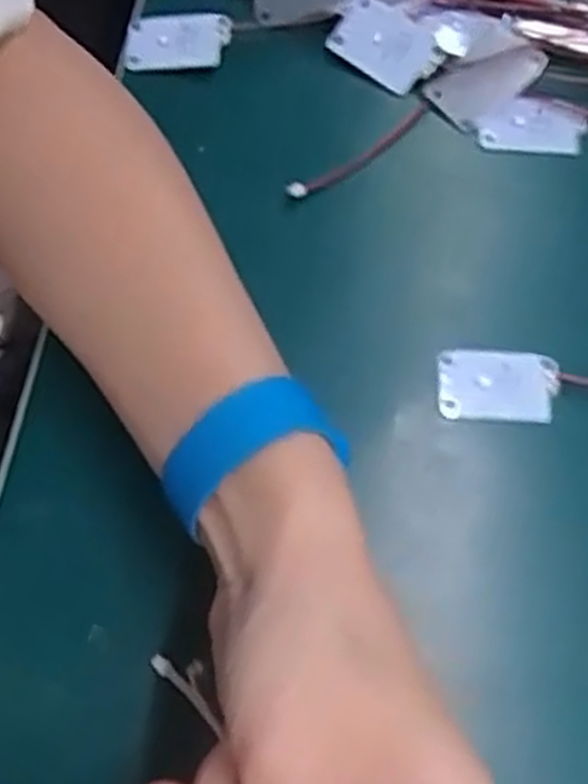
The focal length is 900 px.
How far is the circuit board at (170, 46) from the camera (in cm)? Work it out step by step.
Edges: (125, 45), (231, 40)
Real span ≈ 4.2 cm
Apparent span = √((231 - 125)² + (45 - 40)²) = 106 px
Distance from the camera = focal length · real span / apparent span = 900 · 4.2 / 106 = 35.7 cm
